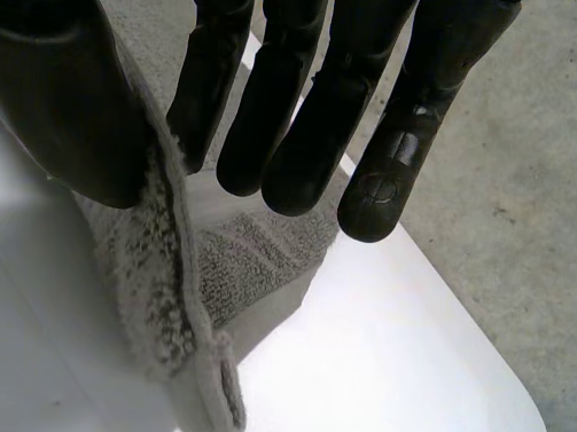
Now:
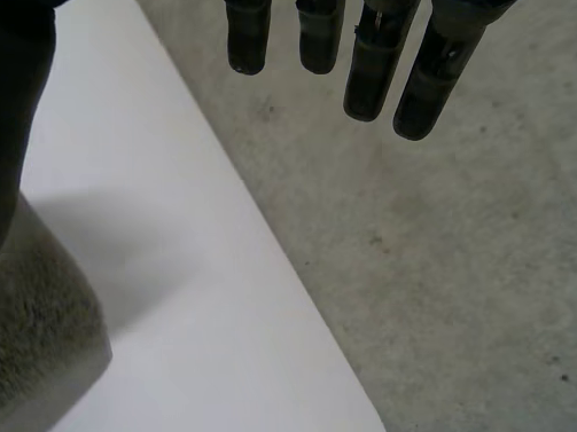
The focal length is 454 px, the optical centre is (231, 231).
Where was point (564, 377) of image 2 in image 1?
out of view
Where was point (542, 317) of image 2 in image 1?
out of view
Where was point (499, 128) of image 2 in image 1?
out of view
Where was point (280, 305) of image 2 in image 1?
[418, 277]
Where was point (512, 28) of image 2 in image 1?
out of view
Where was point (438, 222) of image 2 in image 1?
[565, 186]
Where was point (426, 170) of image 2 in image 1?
[546, 137]
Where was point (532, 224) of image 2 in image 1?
out of view
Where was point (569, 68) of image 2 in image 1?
out of view
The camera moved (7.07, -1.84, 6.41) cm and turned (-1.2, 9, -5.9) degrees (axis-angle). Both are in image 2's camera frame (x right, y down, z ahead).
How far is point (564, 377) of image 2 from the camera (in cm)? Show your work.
Same point in image 1: out of view, so can't triangulate
Depth ≈ 49.3 cm
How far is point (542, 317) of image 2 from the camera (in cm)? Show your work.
Same point in image 1: out of view, so can't triangulate
Depth ≈ 49.0 cm
